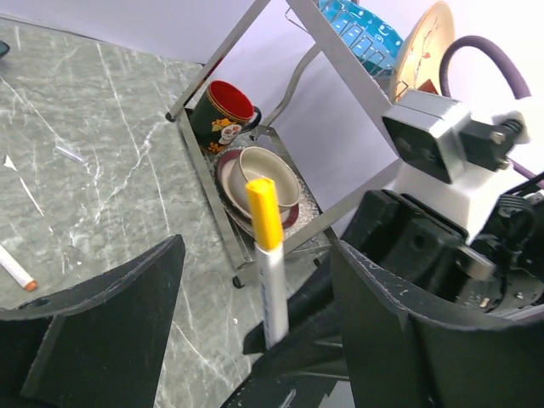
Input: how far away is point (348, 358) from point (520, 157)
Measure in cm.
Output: 64.3
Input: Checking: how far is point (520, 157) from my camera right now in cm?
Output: 58.4
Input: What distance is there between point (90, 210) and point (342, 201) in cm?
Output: 35.4
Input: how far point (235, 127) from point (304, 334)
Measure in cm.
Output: 53.4
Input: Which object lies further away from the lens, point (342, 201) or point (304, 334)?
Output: point (342, 201)
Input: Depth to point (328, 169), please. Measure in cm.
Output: 89.8
